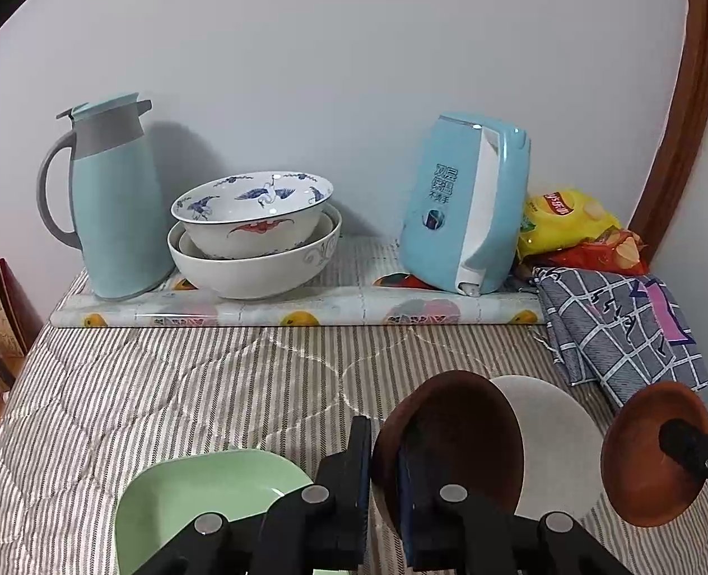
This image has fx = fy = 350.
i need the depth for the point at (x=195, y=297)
348mm

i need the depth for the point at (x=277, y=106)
392mm

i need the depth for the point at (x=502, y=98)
398mm

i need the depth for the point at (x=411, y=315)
341mm

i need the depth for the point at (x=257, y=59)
350mm

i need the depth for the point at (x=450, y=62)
370mm

